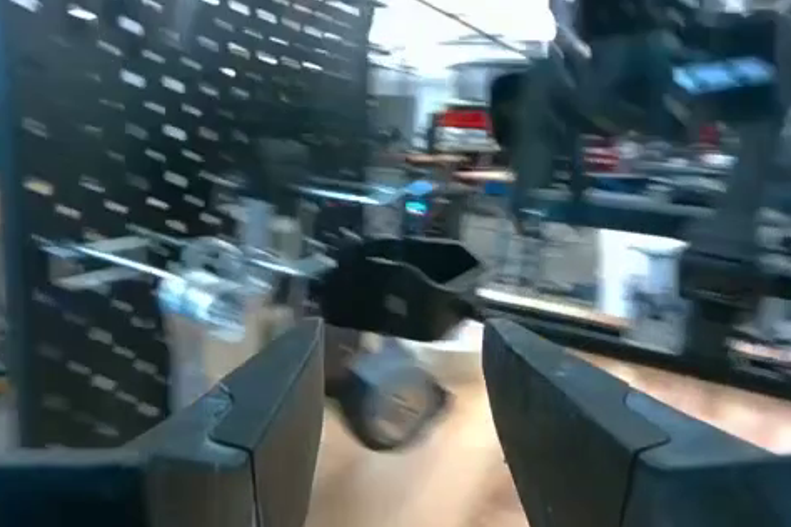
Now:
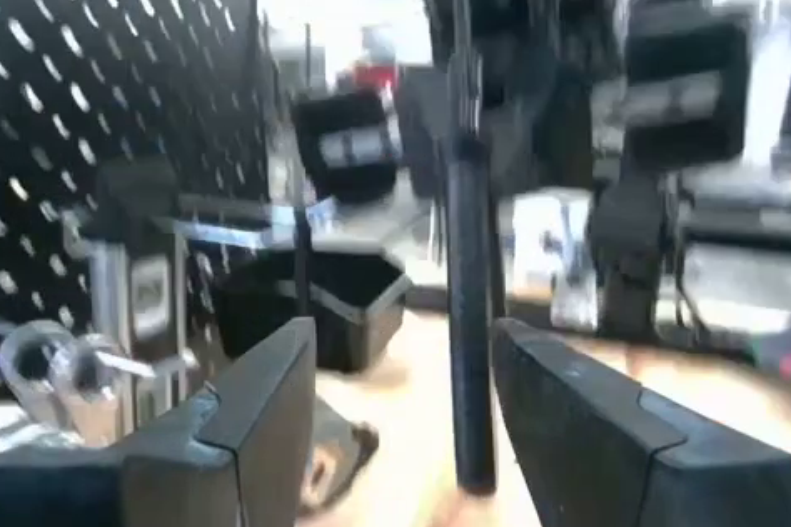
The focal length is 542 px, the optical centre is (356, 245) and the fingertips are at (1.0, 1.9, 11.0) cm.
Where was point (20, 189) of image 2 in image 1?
[195, 155]
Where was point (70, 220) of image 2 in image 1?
[225, 184]
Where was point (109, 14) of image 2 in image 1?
[269, 29]
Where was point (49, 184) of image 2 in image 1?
[213, 155]
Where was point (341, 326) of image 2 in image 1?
[423, 294]
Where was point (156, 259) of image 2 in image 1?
[286, 219]
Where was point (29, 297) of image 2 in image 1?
[196, 234]
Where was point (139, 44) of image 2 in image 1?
[287, 53]
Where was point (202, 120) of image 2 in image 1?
[326, 121]
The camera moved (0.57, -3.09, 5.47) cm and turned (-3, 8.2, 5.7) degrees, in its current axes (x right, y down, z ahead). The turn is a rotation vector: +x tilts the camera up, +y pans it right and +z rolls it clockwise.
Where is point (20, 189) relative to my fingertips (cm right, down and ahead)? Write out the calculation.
Same point in image 1: (195, 155)
Lens distortion: small
Corrected for the turn = (195, 155) rotated by (3, -8.2, -5.7) degrees = (94, 141)
Shift in x = 94 - 20 = 74 px
Pixels from centre = 94 - 356 = -262 px
Depth = (focal length * move right - pixels from centre * move ahead) / shift = (542 * 0.57 - (-262) * 5.47) / 74 = (308.94 - (-1433.14)) / 74 = 1742.08 / 74 = 23.5 cm
Right of the camera: about -14.7 cm
Down from the camera: about -2.5 cm
Offset = (right, down, depth) - fingertips = (-14.7, -2.5, 23.5) - (1.0, 1.9, 11.0) = (-15.7, -4.4, 12.5) cm
Would the fingertips close on that exact spot? no
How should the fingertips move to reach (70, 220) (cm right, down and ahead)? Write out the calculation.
Same point in image 1: (225, 184)
Lens distortion: small
Corrected for the turn = (225, 184) rotated by (3, -8.2, -5.7) degrees = (131, 170)
Shift in x = 131 - 70 = 61 px
Pixels from centre = 131 - 356 = -225 px
Depth = (focal length * move right - pixels from centre * move ahead) / shift = (542 * 0.57 - (-225) * 5.47) / 61 = (308.94 - (-1230.75)) / 61 = 1539.69 / 61 = 25.2 cm
Right of the camera = (x - centre x) * depth / focal length = (70 - 356) * 25.2 / 542 = -13.3 cm
Down from the camera = (y - centre y) * depth / focal length = (220 - 245) * 25.2 / 542 = -1.2 cm
Offset = (right, down, depth) - fingertips = (-13.3, -1.2, 25.2) - (1.0, 1.9, 11.0) = (-14.3, -3.1, 14.2) cm
Would the fingertips close on that exact spot? no
